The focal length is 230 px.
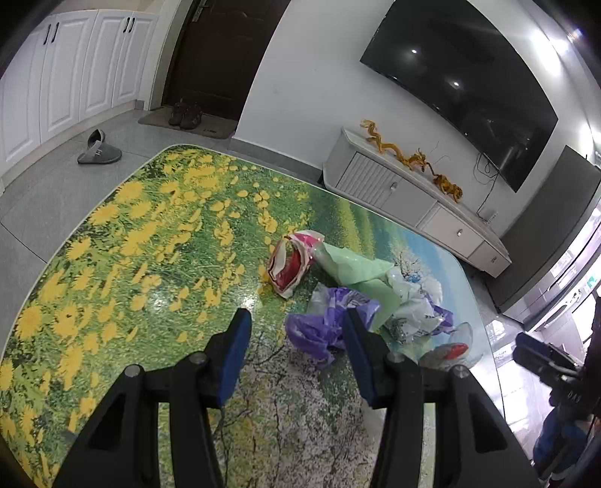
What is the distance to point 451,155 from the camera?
1.185 metres

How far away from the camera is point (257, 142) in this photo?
4.332 feet

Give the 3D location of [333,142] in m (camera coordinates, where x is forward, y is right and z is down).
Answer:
(1.271, 0.221, -0.672)

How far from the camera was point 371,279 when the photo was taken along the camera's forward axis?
0.638 feet

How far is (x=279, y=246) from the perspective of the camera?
192 millimetres

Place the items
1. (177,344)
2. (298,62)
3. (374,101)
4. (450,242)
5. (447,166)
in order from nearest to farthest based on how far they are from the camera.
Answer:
(177,344), (298,62), (374,101), (447,166), (450,242)

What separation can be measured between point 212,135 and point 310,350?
166.1cm

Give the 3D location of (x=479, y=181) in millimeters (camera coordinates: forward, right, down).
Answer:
(1265, 1367, -539)

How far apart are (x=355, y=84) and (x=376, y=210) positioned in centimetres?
74.3

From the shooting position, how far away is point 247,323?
4.15 inches

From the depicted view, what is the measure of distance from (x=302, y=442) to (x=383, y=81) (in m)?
1.460

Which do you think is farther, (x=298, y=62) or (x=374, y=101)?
(x=374, y=101)

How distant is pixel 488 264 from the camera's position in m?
1.424

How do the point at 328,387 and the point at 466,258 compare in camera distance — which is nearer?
the point at 328,387

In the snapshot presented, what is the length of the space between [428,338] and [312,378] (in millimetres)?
160

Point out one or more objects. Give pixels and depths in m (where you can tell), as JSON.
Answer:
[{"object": "purple bag", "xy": [323, 330]}, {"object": "green wrapper", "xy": [357, 270], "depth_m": 0.192}, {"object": "red-and-white bag", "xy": [289, 263], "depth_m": 0.187}]

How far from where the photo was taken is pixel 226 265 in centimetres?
19.2

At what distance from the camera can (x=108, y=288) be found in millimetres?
130
